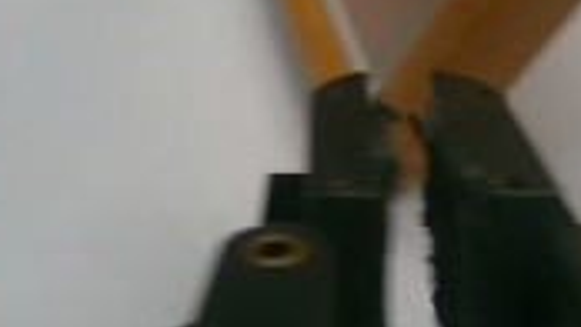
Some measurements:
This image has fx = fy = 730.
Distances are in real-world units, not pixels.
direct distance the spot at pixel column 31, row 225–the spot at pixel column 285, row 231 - 12 centimetres
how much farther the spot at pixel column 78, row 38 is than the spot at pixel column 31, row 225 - 3 centimetres
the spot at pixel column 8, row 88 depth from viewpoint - 20 centimetres
